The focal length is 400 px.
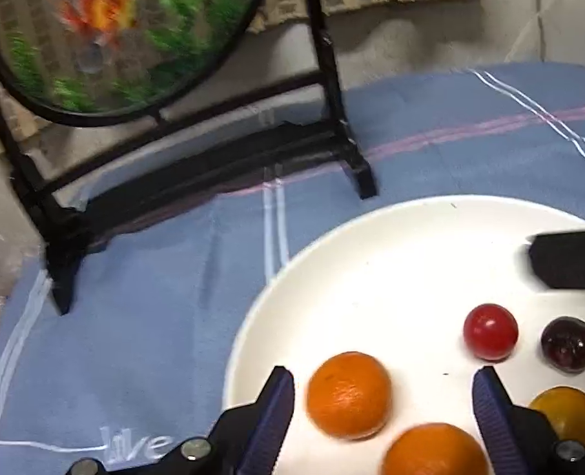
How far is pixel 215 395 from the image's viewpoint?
9.22 inches

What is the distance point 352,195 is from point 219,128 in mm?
272

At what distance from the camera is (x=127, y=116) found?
35.6 centimetres

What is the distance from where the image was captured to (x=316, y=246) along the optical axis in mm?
262

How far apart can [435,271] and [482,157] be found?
160 mm

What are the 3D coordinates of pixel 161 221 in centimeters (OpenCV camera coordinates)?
(-14.7, -2.0, 42.8)

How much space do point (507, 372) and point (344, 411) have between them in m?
0.094

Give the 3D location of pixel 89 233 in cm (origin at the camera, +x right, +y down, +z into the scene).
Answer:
(-23.7, -0.9, 41.7)

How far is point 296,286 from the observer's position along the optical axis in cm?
24.8

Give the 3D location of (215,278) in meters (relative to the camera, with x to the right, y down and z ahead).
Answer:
(-0.063, 0.032, 0.321)

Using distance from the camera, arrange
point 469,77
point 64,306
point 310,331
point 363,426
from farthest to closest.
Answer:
1. point 469,77
2. point 64,306
3. point 310,331
4. point 363,426

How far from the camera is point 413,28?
0.899 m

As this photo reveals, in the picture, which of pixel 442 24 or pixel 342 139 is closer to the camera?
pixel 342 139

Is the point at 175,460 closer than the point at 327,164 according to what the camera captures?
Yes

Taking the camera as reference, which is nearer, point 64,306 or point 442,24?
point 64,306

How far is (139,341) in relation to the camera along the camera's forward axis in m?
0.291

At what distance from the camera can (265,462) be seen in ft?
0.280

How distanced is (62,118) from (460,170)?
1.277 ft

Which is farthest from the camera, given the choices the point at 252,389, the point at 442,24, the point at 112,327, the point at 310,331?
the point at 442,24

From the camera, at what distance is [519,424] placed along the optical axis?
7.6cm

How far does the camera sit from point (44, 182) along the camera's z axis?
0.377 m

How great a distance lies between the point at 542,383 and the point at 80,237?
0.461 meters

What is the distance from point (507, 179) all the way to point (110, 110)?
376 millimetres
